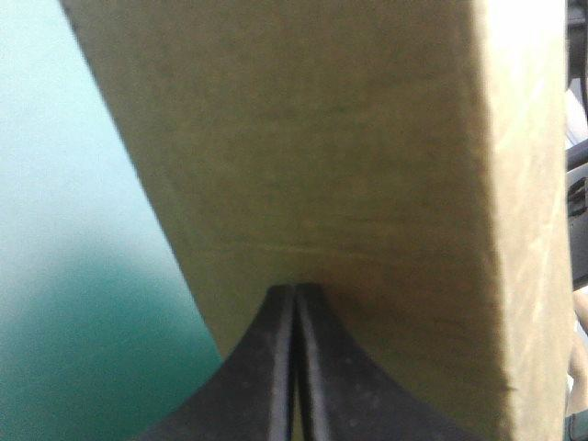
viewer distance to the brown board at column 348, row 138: 4in
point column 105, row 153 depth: 18in
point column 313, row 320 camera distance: 4in
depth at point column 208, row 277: 6in
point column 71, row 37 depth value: 20in
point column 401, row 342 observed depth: 5in
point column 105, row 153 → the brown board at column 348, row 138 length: 16in
